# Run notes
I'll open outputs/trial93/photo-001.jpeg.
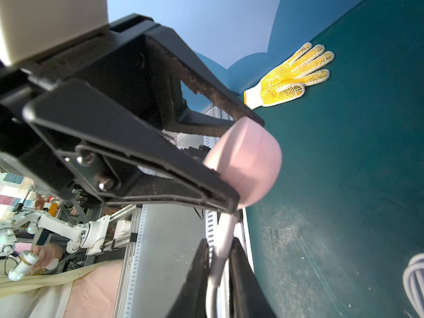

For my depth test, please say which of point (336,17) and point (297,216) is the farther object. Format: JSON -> {"result": "point (336,17)"}
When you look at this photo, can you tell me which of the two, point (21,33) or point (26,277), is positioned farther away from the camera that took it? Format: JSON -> {"result": "point (26,277)"}
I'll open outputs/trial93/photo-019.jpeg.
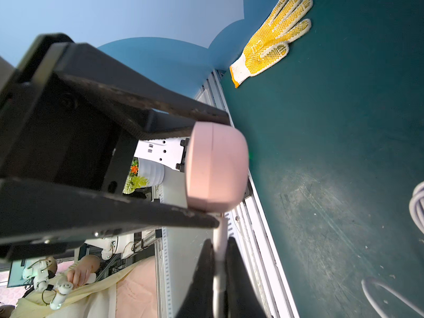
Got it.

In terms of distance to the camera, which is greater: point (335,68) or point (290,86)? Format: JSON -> {"result": "point (290,86)"}
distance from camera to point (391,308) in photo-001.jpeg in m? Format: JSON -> {"result_m": 0.222}
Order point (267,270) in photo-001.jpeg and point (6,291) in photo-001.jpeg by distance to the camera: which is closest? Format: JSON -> {"result": "point (267,270) in photo-001.jpeg"}
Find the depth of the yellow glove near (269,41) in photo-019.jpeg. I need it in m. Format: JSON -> {"result_m": 0.418}
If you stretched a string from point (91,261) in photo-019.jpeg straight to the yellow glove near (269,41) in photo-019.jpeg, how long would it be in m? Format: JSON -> {"result_m": 1.153}
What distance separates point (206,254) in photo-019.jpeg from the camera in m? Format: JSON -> {"result_m": 0.089}
